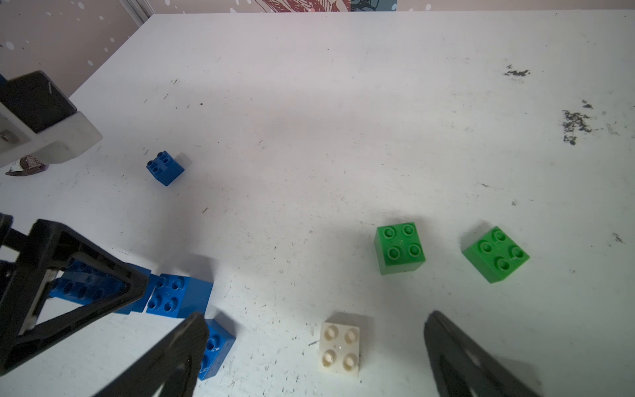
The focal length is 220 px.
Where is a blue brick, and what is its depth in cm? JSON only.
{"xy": [164, 168], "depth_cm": 29.3}
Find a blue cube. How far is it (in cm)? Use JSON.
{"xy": [179, 298], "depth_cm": 19.2}
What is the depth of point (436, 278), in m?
0.204
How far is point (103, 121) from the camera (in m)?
0.397
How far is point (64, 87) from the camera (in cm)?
49.2
